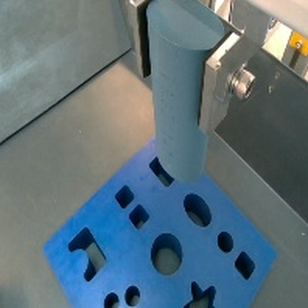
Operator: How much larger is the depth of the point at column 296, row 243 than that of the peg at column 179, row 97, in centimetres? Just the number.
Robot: 25.0
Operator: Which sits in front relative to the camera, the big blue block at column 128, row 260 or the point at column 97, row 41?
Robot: big blue block at column 128, row 260
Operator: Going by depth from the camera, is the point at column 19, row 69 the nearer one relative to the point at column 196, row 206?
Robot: nope
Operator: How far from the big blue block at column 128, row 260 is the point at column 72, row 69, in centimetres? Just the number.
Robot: 34.2
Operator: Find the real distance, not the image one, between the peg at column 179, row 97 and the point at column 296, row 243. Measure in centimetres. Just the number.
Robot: 35.5
